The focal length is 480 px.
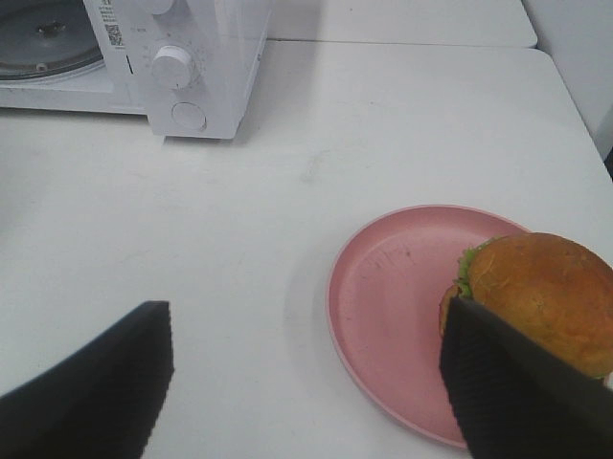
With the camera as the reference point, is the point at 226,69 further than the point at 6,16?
No

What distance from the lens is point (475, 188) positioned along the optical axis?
0.50m

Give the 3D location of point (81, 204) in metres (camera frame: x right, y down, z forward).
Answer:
(-0.228, -0.007, 0.488)

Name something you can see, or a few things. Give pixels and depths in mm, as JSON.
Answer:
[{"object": "pink plate", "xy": [383, 287], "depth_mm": 414}, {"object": "burger", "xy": [540, 296], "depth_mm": 296}]

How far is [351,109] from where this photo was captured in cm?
59.4

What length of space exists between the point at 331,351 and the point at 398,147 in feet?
0.86

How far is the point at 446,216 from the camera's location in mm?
445

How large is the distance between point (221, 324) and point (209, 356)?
2.8 centimetres

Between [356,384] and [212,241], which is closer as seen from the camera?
[356,384]

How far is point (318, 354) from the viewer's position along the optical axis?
0.38 metres

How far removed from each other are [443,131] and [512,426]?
0.51 m

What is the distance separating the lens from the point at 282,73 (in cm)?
64.9

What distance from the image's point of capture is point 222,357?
1.233 feet

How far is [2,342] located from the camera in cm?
38.6

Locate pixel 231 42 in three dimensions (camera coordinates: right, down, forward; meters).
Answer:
(-0.075, -0.168, 0.479)

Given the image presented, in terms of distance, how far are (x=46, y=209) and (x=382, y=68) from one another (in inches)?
17.60

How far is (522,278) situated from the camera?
1.005 feet

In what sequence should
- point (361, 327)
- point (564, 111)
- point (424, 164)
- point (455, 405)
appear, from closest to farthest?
point (455, 405), point (361, 327), point (424, 164), point (564, 111)
